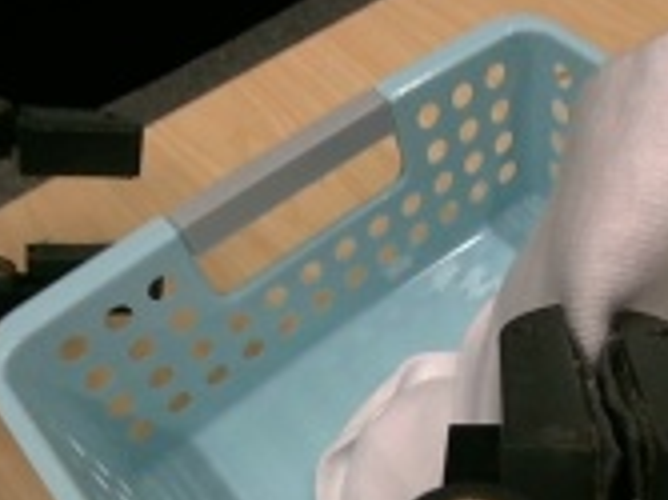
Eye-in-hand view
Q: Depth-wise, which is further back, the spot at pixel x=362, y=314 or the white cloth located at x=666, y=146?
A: the spot at pixel x=362, y=314
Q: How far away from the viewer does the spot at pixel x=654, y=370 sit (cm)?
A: roughly 8.5 cm
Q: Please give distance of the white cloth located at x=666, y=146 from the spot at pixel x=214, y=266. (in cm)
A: roughly 29.5 cm
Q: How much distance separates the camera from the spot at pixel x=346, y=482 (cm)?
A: roughly 27.7 cm
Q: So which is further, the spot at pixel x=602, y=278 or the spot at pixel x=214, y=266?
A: the spot at pixel x=214, y=266
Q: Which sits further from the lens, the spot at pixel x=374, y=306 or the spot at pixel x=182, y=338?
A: the spot at pixel x=374, y=306
